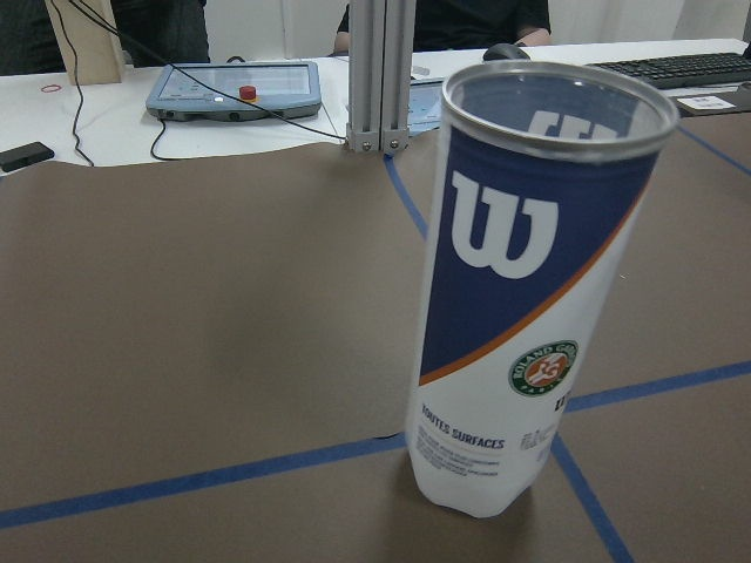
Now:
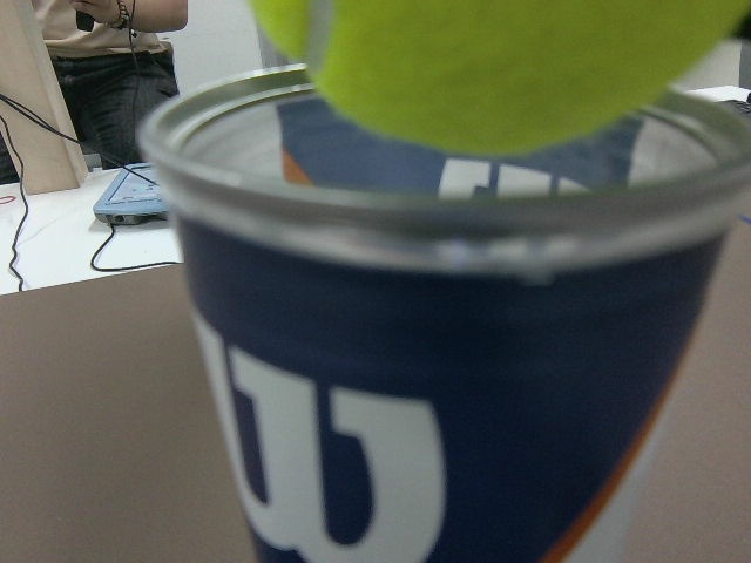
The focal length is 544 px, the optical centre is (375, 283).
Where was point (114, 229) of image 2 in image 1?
[164, 123]
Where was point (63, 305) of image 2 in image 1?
[169, 176]
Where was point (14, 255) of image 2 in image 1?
[77, 139]
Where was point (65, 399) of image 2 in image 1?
[194, 242]
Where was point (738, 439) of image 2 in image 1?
[687, 298]
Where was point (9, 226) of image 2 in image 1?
[64, 114]
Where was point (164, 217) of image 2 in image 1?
[211, 117]
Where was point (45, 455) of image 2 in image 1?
[192, 276]
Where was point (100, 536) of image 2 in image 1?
[249, 324]
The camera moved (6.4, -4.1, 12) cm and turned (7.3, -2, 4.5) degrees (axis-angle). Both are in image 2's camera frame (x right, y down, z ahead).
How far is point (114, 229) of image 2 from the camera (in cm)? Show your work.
Match in image 1: (164, 123)
Lens distortion: small
Without the rotation = (164, 123) rotated by (-7.3, 2, -4.5) degrees = (182, 213)
Disparity in x = 182 - 114 = 68 px
Pixels from centre = 182 - 375 = -193 px
Depth = (focal length × move right - pixels from centre × move ahead) / disparity = (544 × 6.4 - (-193) × 12) / 68 = (3481.6 - (-2316)) / 68 = 5797.6 / 68 = 85.3 cm
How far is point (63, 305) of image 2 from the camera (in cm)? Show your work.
Match in image 1: (169, 176)
Lens distortion: small
Without the rotation = (169, 176) rotated by (-7.3, 2, -4.5) degrees = (188, 263)
Disparity in x = 188 - 63 = 125 px
Pixels from centre = 188 - 375 = -187 px
Depth = (focal length × move right - pixels from centre × move ahead) / disparity = (544 × 6.4 - (-187) × 12) / 125 = (3481.6 - (-2244)) / 125 = 5725.6 / 125 = 45.8 cm
